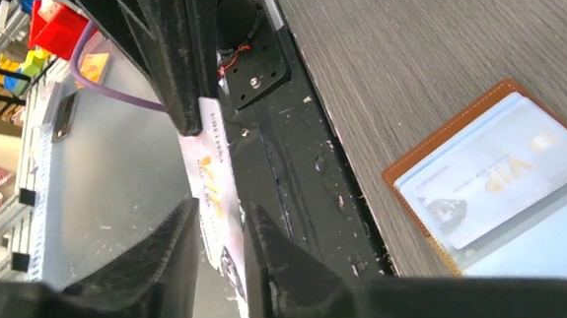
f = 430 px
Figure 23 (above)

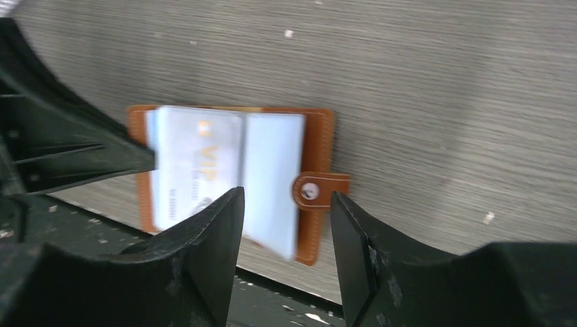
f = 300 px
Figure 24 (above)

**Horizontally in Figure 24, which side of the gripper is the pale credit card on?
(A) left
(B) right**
A

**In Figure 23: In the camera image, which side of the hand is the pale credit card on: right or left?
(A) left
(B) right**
B

